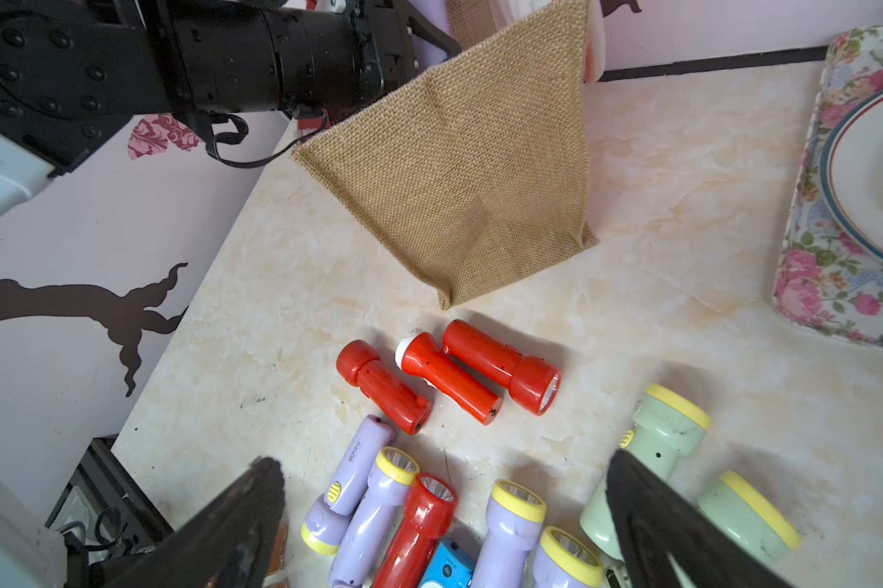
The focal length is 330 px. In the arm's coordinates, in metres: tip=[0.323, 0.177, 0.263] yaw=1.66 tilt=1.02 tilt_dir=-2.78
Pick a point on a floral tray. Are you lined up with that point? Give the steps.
Floral tray: pixel (814, 246)
Where the gripper would land, going straight down: (556, 479)
Error right in the image ≈ 0.240 m
Error up in the image ≈ 0.165 m
Image right, in the arm's axes = (cos(yaw), sin(yaw)) = (cos(1.66), sin(1.66)) = (-0.089, 0.996)
Image up, in the arm's axes = (-sin(yaw), cos(yaw)) = (-0.996, -0.089)
Move = error right × image right + error up × image up = 0.240 × (-0.089, 0.996) + 0.165 × (-0.996, -0.089) = (-0.186, 0.224) m
Target = tip + move = (0.323, 0.177) + (-0.186, 0.224) = (0.137, 0.401) m
Distance to move = √((-0.186)² + 0.224²) = 0.291 m
Lined up (within 0.02 m)? 0.291 ≥ 0.02, so no
